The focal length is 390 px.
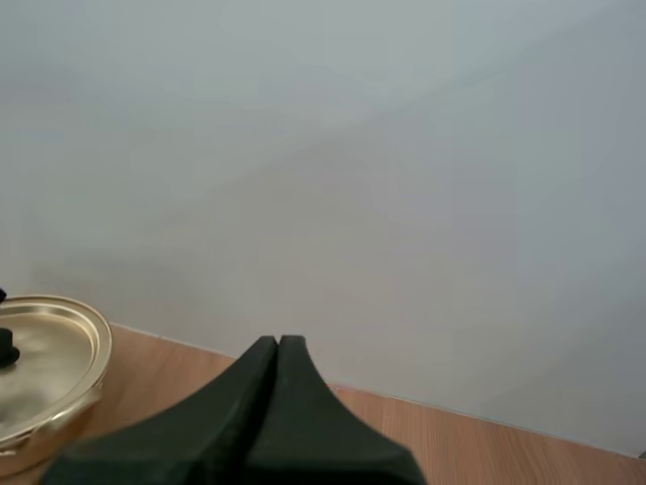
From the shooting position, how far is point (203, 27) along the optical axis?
0.300 meters

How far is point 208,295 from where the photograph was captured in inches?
17.33

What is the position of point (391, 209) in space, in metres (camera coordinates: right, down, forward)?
(0.060, -0.033, 0.355)

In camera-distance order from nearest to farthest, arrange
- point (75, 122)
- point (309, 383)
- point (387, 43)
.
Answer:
point (309, 383) < point (387, 43) < point (75, 122)

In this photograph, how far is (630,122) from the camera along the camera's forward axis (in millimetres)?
293

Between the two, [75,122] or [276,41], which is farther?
[75,122]

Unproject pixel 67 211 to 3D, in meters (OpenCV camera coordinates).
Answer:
(-0.273, -0.037, 0.409)

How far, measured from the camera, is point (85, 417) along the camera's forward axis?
36.5 cm

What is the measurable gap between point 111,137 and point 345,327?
30.1 centimetres

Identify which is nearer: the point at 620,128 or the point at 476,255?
the point at 620,128

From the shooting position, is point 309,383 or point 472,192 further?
point 472,192

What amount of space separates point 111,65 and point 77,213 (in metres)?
0.167

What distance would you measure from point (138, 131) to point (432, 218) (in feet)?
0.908

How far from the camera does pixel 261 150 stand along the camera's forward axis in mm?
344

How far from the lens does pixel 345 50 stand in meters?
0.295

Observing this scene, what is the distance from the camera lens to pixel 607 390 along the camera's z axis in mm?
424

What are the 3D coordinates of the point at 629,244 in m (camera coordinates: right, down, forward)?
(0.266, -0.002, 0.339)

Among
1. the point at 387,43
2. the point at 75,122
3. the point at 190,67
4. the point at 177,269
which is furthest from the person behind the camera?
the point at 177,269

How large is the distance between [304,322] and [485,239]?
0.210 m

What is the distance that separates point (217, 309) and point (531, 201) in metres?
0.341

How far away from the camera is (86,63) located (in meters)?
0.325

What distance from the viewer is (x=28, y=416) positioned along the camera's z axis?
0.298 m

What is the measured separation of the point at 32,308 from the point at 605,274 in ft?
1.797
